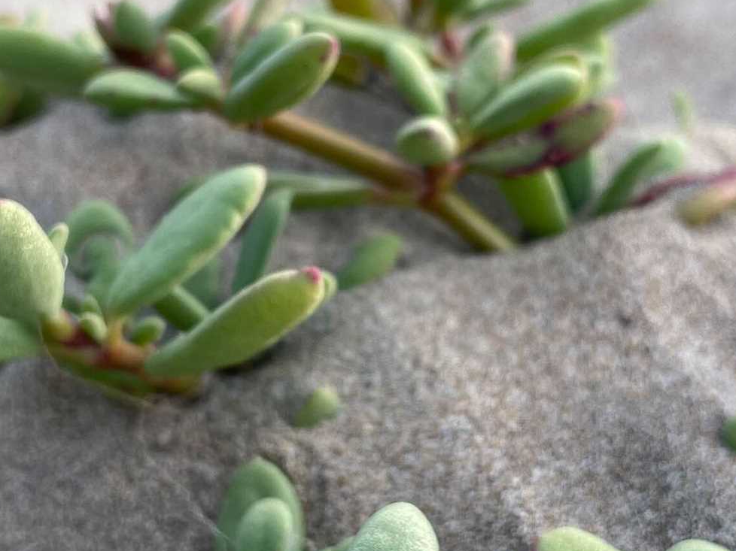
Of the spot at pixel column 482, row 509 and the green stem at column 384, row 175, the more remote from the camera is the green stem at column 384, row 175.
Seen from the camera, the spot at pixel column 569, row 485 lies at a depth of 19.7 centimetres.
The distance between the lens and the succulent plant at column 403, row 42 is 24.5 centimetres.
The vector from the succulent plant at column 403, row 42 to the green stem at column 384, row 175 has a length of 2.0 centimetres.
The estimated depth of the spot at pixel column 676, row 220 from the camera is 24.3 centimetres.
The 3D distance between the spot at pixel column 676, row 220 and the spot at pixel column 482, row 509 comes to 6.9 centimetres.
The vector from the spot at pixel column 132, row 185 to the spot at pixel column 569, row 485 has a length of 9.8 centimetres.
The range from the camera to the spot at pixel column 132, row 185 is 26.3 centimetres.
